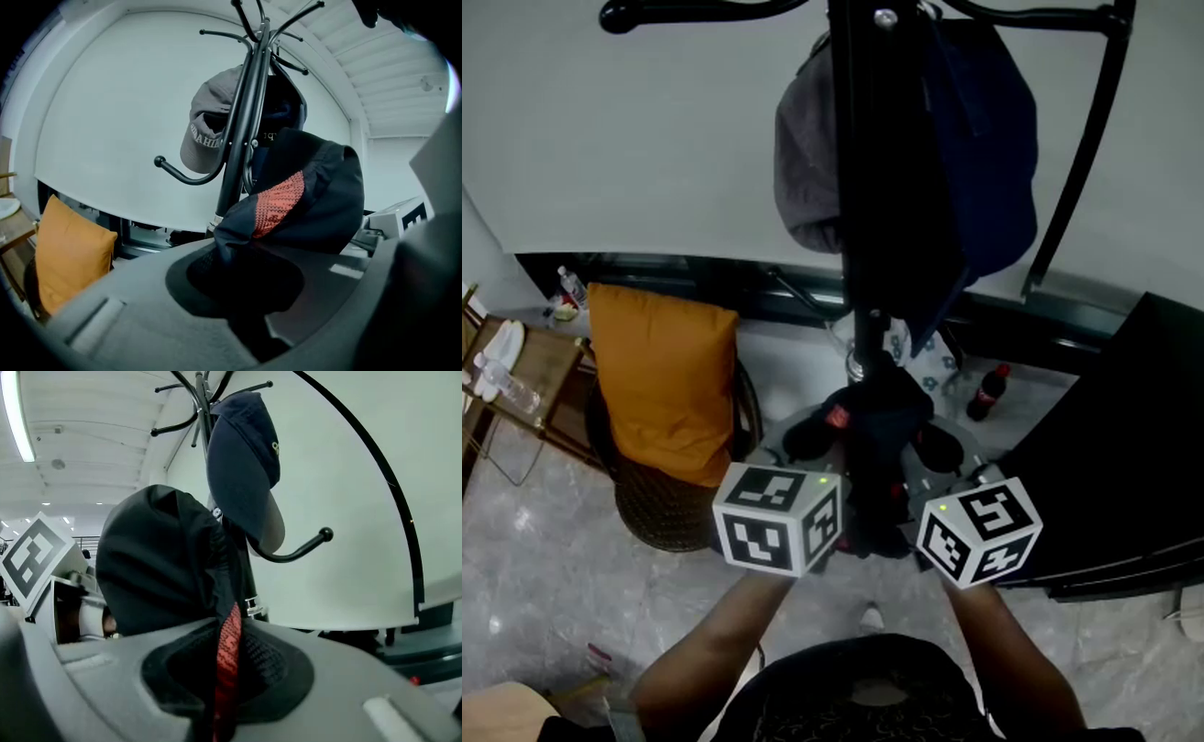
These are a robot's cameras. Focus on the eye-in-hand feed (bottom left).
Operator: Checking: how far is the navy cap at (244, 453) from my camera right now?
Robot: 11.4 centimeters
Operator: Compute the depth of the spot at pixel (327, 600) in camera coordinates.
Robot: 39.3 centimeters
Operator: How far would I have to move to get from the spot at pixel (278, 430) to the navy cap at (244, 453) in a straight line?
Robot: 59.9 centimeters
